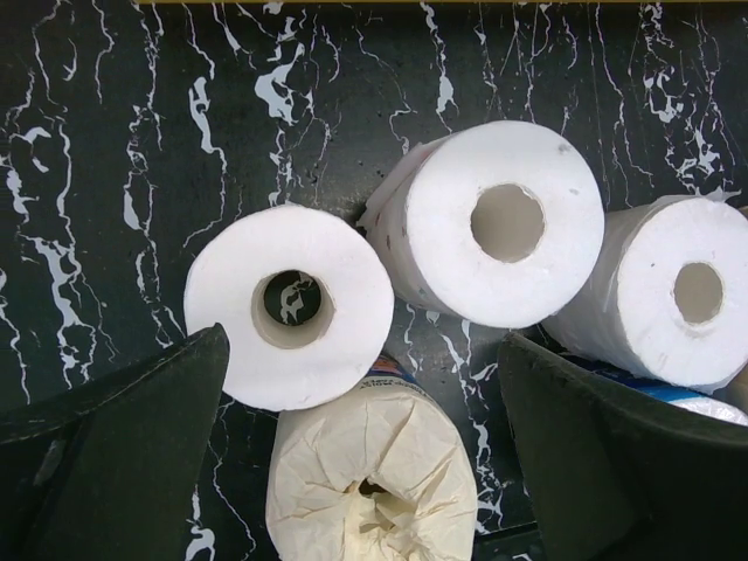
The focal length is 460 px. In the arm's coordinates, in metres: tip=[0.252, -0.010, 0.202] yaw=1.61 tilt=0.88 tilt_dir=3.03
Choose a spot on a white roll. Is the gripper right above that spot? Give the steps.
White roll: at (289, 306)
Spot straight below the gripper: (332, 319)
Offset right in the image ≈ -0.020 m
Offset up in the image ≈ 0.001 m
Image right, in the arm's axes = (cos(yaw), sin(yaw)) = (cos(1.61), sin(1.61)) = (-0.039, 0.999)
Image up, in the arm's axes = (-sin(yaw), cos(yaw)) = (-0.999, -0.039)
Move = offset right × image right + offset up × image up = -0.020 × (-0.039, 0.999) + 0.001 × (-0.999, -0.039) = (0.000, -0.020) m
Goal = tip + move = (0.252, -0.010) + (0.000, -0.020) = (0.252, -0.030) m
Length of the move = √(0.000² + (-0.020)²) = 0.02000 m
Lined up (within 0.02 m)? 0.02000 ≥ 0.02, so no
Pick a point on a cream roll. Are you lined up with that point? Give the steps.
Cream roll: at (372, 479)
Spot straight below the gripper: (332, 319)
Offset right in the image ≈ 0.020 m
Offset up in the image ≈ -0.081 m
Image right, in the arm's axes = (cos(yaw), sin(yaw)) = (cos(1.61), sin(1.61)) = (-0.039, 0.999)
Image up, in the arm's axes = (-sin(yaw), cos(yaw)) = (-0.999, -0.039)
Move = offset right × image right + offset up × image up = 0.020 × (-0.039, 0.999) + (-0.081) × (-0.999, -0.039) = (0.080, 0.023) m
Goal = tip + move = (0.252, -0.010) + (0.080, 0.023) = (0.332, 0.013) m
Length of the move = √(0.080² + 0.023²) = 0.083 m
Lined up (within 0.02 m)? 0.083 ≥ 0.02, so no
